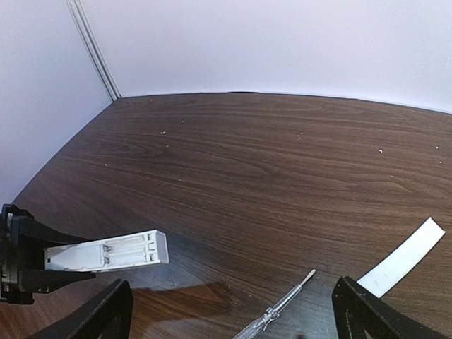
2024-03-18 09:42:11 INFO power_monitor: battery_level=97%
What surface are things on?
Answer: A dark brown wood-grain tabletop
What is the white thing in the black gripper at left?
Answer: It is a white rectangular plastic object with an open recess, resembling a battery compartment.
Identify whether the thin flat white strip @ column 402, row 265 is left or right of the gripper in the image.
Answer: right
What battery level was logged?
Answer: 97%
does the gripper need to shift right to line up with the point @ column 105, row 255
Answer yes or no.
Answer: no
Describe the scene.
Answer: A dark wood-grain tabletop stands against plain pale walls. A black gripper at the left holds a white rectangular object with an open compartment, while a thin clear or silvery object and a flat white strip lie near the bottom and right. Dark gripper fingers show at the bottom edge.
